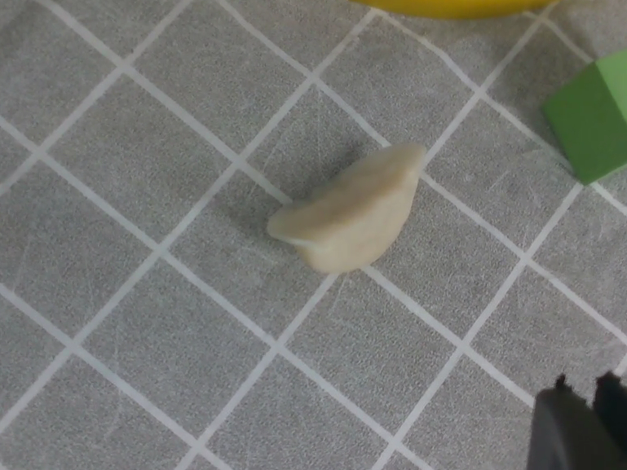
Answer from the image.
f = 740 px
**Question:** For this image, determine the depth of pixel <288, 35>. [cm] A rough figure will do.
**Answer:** Around 27 cm.

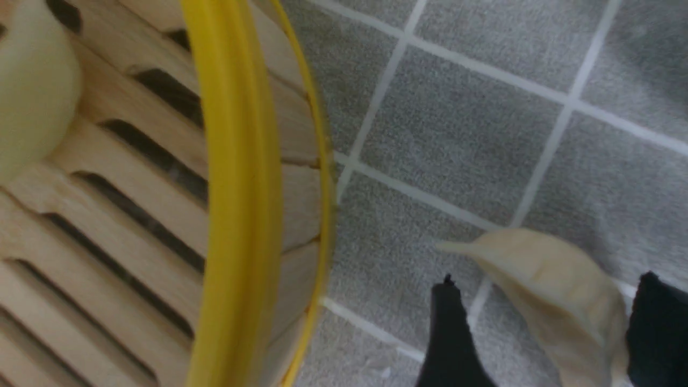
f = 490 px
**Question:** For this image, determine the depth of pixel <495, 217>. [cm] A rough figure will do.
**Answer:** Around 13 cm.

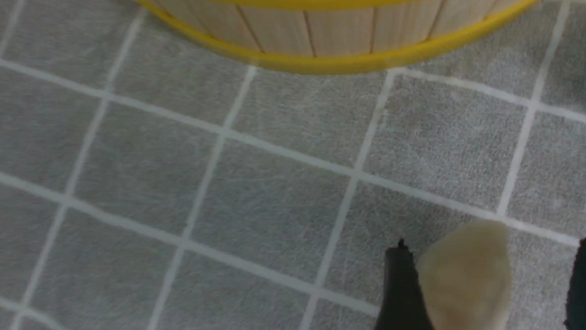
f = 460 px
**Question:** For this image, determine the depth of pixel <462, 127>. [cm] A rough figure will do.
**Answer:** Around 15 cm.

